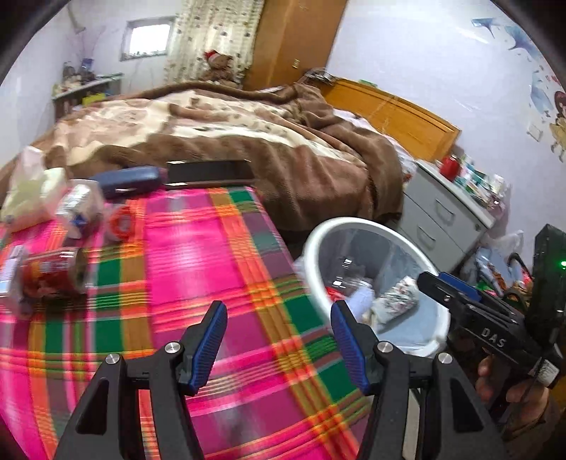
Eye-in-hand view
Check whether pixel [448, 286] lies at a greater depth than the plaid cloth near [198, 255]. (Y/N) N
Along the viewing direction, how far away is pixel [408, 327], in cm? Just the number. 28.7
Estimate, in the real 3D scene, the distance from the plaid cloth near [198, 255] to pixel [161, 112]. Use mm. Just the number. 955
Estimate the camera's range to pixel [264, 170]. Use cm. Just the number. 57.4
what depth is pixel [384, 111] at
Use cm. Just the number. 109.0
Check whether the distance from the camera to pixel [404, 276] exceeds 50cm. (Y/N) N
